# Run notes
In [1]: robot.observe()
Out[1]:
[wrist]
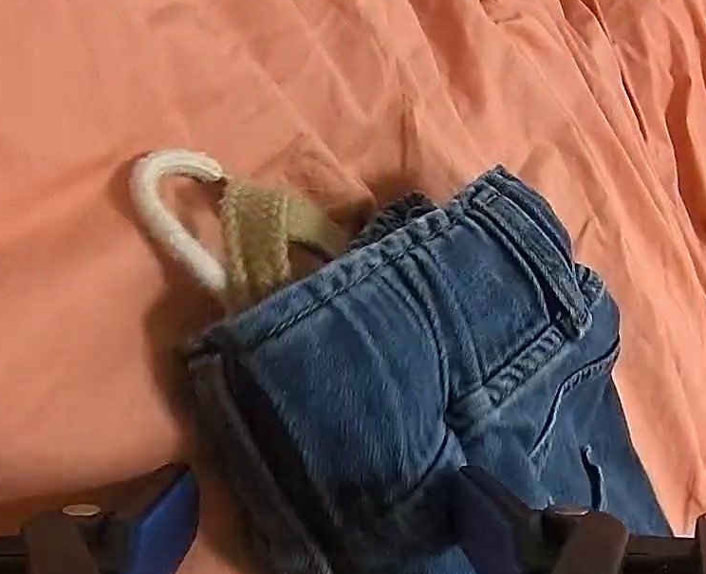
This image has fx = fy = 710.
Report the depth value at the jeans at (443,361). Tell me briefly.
151mm, roughly.

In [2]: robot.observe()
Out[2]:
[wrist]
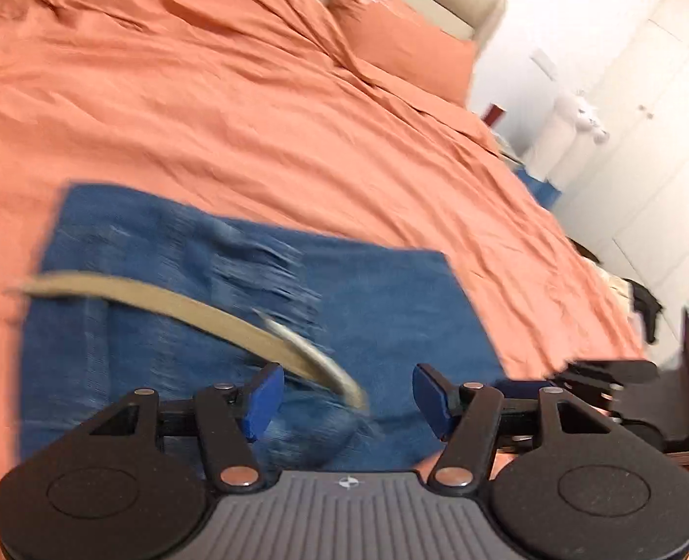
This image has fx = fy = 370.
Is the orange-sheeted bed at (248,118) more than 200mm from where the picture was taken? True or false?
true

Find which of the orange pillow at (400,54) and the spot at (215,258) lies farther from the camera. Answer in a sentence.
It's the orange pillow at (400,54).

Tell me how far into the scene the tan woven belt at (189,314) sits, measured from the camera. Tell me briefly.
192mm.

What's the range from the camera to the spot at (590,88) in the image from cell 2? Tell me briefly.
1839mm or so.

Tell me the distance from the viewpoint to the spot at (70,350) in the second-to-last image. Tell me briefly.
About 124mm.

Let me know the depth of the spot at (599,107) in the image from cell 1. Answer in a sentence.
It's about 595mm away.

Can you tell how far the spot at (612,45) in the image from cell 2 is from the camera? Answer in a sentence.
I'd estimate 1532mm.

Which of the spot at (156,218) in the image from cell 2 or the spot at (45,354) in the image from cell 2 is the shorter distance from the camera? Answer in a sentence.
The nearer one is the spot at (45,354) in the image from cell 2.

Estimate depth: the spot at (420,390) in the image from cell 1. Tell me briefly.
144mm from the camera.

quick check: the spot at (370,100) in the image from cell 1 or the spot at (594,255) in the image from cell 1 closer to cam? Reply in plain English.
Going with the spot at (370,100) in the image from cell 1.

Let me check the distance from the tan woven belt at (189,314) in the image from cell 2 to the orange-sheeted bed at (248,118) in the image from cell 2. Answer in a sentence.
The distance is about 362mm.

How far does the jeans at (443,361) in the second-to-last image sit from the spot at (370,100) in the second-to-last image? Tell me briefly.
Looks like 125mm.

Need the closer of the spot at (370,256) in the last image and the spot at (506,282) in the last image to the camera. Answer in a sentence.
The spot at (370,256) in the last image is closer to the camera.

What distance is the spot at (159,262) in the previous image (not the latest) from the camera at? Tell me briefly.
About 149mm.

